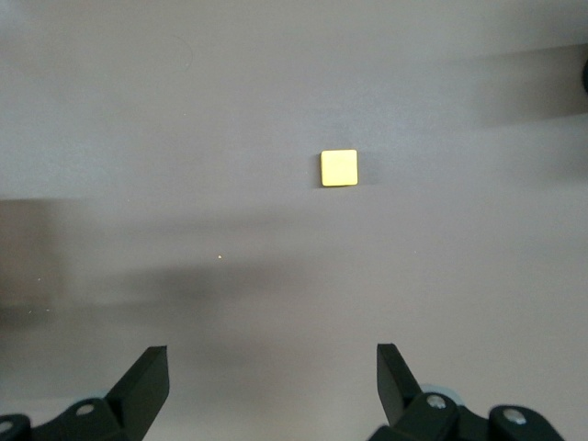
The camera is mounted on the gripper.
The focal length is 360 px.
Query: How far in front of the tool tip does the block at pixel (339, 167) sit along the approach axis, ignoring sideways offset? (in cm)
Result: Close to 35.2 cm.
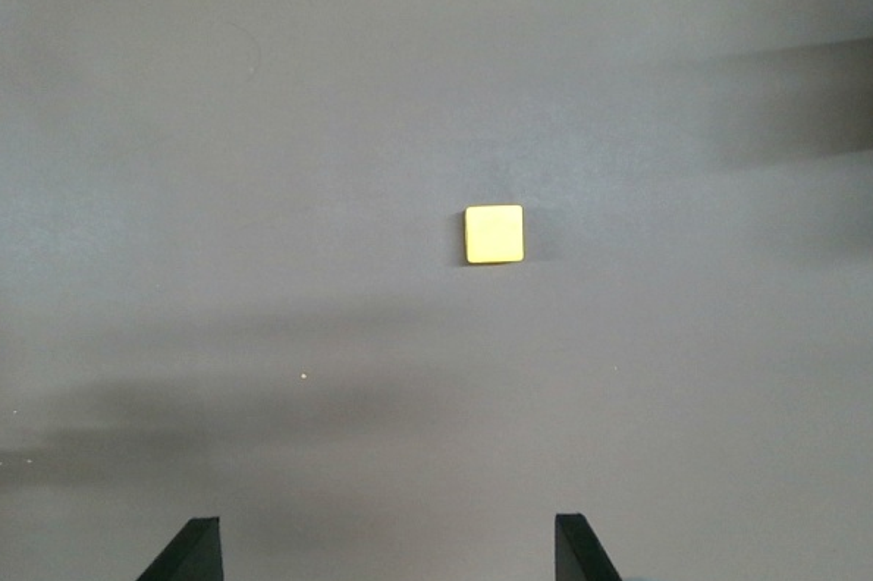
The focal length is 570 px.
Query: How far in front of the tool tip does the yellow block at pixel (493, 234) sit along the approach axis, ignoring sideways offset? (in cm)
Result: Close to 35.1 cm.
